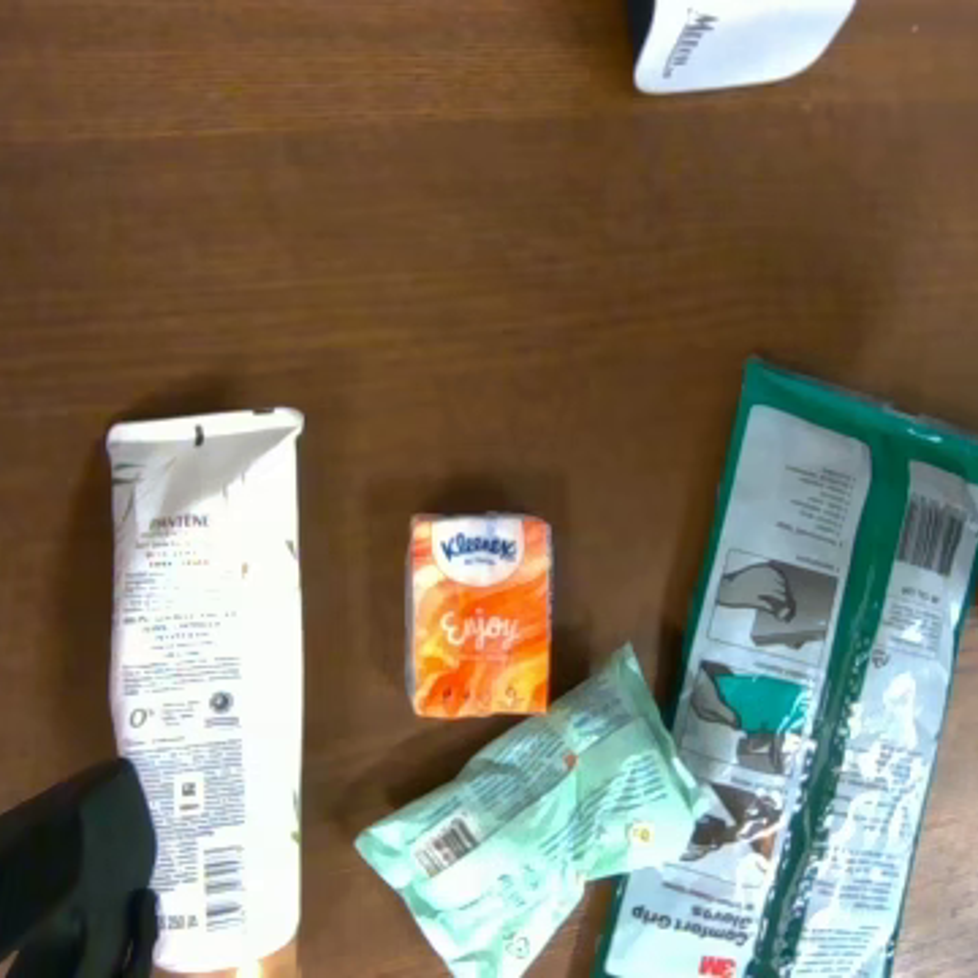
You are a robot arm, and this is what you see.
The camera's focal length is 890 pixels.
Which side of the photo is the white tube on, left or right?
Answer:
left
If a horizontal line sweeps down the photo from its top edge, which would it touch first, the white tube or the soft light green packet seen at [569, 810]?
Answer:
the white tube
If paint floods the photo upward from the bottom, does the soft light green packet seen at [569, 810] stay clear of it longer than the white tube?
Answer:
no
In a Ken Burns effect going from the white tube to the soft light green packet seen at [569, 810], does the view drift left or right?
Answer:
right
